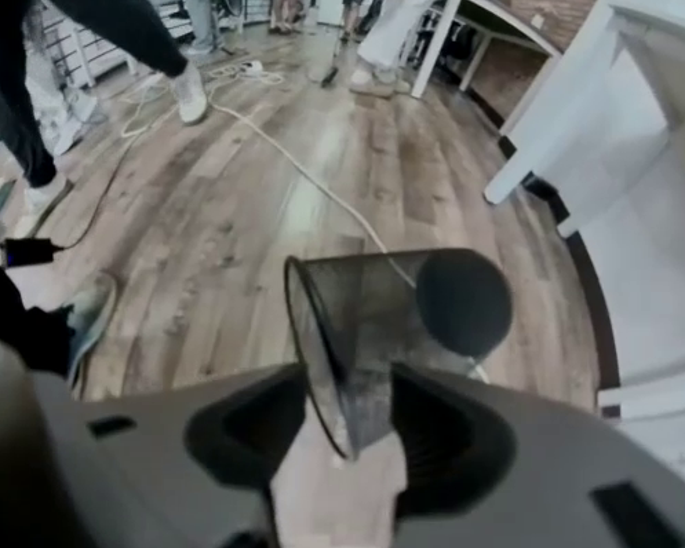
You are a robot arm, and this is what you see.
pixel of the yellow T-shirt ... not visible
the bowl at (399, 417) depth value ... no bowl visible
